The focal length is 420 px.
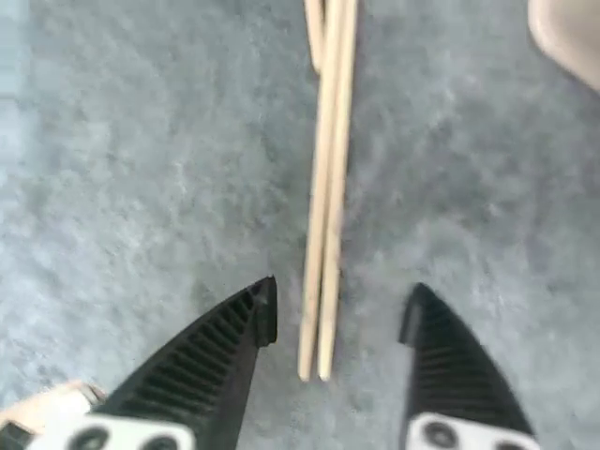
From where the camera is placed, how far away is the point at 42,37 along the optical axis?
0.171 metres

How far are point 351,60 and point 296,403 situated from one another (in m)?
0.148

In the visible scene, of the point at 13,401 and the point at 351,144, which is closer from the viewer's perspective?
the point at 351,144

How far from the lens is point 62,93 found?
0.175 metres

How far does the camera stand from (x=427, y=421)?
78mm

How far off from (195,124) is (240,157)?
2.2cm

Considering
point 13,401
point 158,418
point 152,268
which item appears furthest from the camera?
point 13,401

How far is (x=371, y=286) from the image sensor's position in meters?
0.178

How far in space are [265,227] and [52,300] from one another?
0.107m

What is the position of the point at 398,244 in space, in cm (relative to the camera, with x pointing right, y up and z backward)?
(3.6, -0.8, -17.2)

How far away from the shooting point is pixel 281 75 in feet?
0.535

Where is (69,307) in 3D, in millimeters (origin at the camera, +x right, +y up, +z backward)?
(-111, -38, -196)

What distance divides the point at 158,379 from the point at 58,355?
0.476 feet

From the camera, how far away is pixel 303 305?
7.19 inches

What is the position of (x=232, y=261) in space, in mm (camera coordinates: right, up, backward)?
(-34, -15, -183)

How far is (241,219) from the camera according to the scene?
0.178m

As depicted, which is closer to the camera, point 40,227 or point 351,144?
point 351,144

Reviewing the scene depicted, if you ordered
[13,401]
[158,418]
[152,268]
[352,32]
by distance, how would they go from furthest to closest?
[13,401]
[152,268]
[352,32]
[158,418]

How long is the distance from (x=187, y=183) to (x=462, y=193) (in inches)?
4.38

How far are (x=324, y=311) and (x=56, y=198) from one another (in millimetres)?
127

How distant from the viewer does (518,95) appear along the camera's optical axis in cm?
15.5

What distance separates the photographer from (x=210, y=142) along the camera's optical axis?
6.77 inches

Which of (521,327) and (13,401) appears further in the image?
(13,401)
